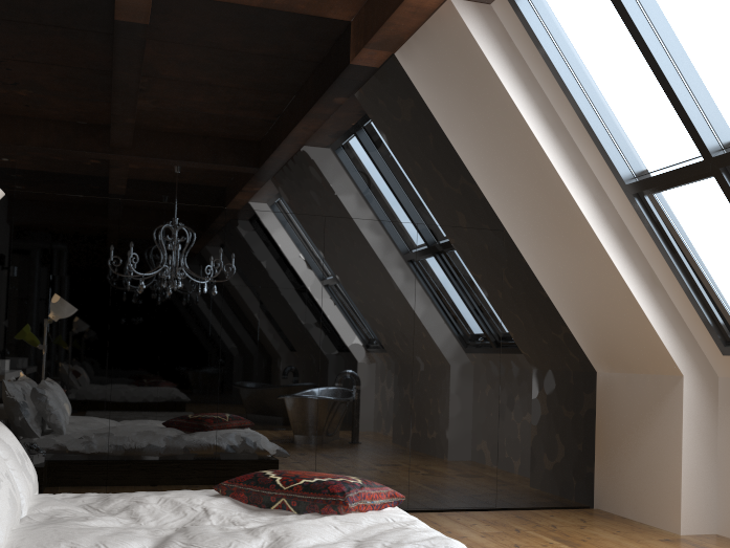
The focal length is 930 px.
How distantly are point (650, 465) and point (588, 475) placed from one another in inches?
29.9

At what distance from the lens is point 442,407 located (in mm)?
6461

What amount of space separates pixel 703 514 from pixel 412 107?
336 centimetres

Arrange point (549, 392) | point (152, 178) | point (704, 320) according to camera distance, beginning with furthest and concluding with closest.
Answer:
point (549, 392) → point (152, 178) → point (704, 320)

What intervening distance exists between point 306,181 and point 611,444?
2849mm

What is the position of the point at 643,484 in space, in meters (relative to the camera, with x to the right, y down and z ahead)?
(1.88, 1.42, 6.11)

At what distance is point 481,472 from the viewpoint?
256 inches

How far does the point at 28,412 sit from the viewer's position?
18.9 feet

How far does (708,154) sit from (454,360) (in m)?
2.48

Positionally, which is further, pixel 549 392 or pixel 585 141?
pixel 549 392

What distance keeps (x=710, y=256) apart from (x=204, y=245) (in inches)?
124

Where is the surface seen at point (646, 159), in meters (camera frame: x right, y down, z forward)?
(1.61, -0.65, 5.26)

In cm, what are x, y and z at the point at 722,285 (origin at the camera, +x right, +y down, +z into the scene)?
(211, 7, 537)

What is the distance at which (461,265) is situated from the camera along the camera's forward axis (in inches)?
259

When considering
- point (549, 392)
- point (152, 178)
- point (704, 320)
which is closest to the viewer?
point (704, 320)

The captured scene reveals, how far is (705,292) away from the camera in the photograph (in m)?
5.48

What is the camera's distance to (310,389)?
6.22 meters

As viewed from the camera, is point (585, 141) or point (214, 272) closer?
point (585, 141)

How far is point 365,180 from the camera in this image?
254 inches

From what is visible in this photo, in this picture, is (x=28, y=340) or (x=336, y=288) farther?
(x=336, y=288)

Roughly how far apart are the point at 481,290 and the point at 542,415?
102cm

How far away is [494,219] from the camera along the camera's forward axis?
668 centimetres

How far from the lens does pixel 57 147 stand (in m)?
5.93
